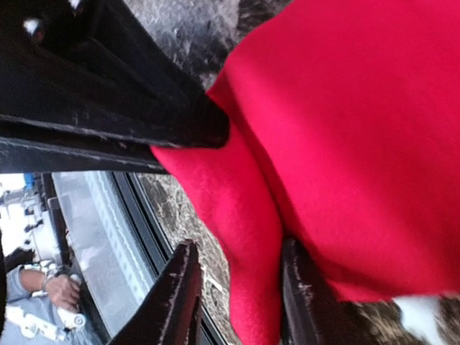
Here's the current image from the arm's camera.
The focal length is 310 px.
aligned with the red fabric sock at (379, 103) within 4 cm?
No
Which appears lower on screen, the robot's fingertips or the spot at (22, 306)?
The spot at (22, 306)
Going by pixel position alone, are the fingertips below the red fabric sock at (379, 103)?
Yes
